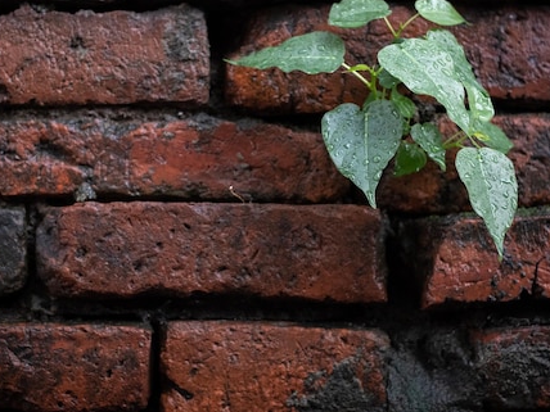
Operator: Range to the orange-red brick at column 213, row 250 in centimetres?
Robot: 69.8 cm.
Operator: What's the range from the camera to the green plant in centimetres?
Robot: 67.6 cm.
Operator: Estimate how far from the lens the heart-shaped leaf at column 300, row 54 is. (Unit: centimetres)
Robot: 68.0 cm.
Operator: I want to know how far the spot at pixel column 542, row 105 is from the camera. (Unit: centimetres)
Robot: 73.0 cm.
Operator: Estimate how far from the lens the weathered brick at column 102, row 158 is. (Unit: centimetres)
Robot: 70.8 cm.
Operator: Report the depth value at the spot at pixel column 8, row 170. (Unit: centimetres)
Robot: 70.4 cm.
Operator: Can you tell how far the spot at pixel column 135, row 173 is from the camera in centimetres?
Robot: 70.8 cm.
